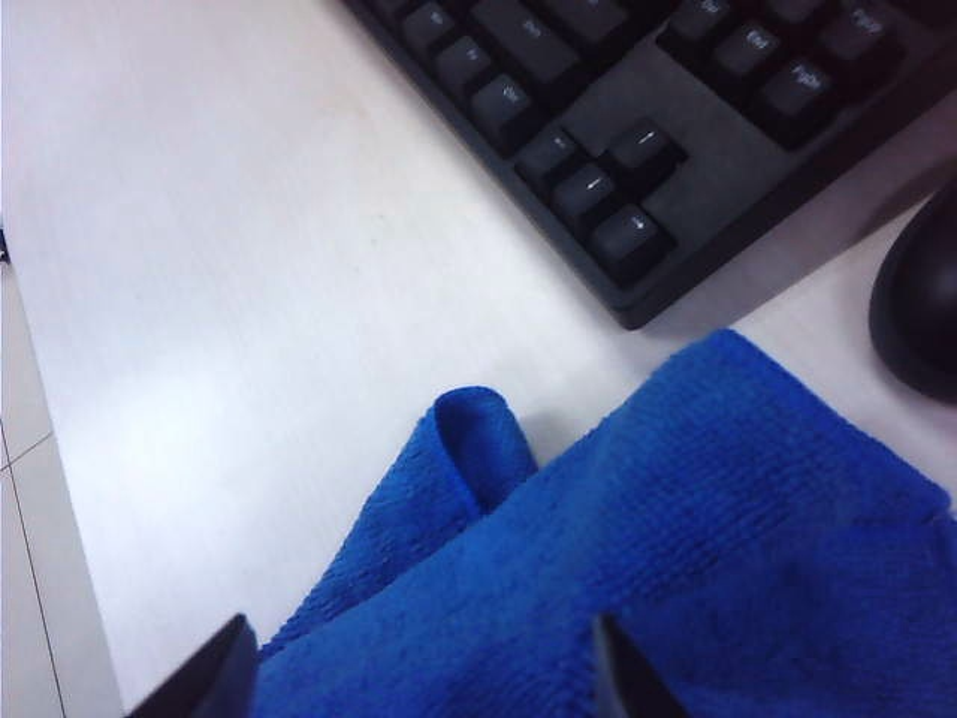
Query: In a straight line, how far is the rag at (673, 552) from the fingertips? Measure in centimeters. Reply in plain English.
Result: Roughly 4.5 cm.
